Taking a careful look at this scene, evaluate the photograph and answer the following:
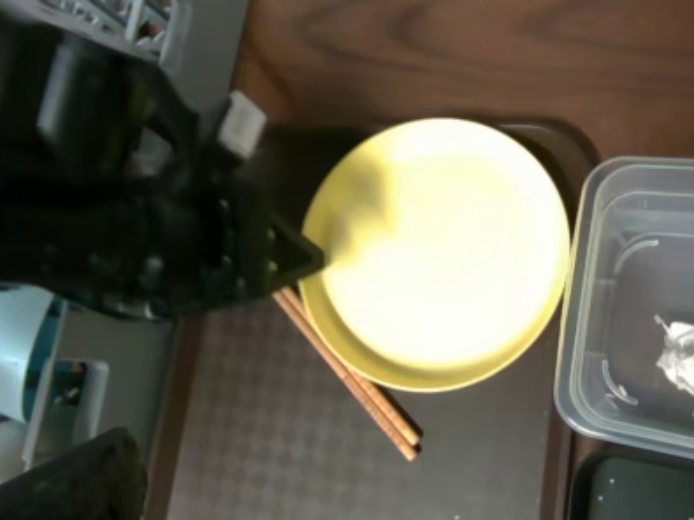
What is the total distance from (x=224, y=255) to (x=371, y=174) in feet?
0.467

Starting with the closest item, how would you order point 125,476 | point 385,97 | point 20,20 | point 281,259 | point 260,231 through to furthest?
point 125,476 < point 20,20 < point 260,231 < point 281,259 < point 385,97

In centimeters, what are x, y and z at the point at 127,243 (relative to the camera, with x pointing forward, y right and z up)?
(29.1, -10.5, 0.8)

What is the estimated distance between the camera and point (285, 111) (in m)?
0.477

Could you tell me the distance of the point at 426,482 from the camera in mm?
361

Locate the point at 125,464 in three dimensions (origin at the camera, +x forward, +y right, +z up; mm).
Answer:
(96, -35, -33)

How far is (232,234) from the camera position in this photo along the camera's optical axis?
1.042 ft

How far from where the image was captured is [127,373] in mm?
435

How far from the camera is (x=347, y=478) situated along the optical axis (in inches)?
15.14

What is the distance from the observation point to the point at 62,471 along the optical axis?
0.081 metres

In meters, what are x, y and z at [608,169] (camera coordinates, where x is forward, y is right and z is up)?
(0.258, 0.124, 0.043)

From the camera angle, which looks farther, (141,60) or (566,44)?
(566,44)

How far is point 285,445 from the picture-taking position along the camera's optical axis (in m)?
0.409

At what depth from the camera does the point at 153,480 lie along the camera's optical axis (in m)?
0.448

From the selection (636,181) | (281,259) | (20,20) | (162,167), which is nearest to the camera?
(20,20)

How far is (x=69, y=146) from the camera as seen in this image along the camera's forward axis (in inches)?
10.00

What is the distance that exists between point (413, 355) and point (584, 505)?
0.140 metres

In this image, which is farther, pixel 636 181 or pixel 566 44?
pixel 566 44

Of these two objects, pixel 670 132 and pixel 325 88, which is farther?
pixel 325 88

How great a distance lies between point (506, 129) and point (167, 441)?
343mm

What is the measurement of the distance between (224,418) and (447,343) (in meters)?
0.180

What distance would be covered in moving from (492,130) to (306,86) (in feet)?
0.559

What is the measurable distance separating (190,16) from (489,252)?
0.977 feet
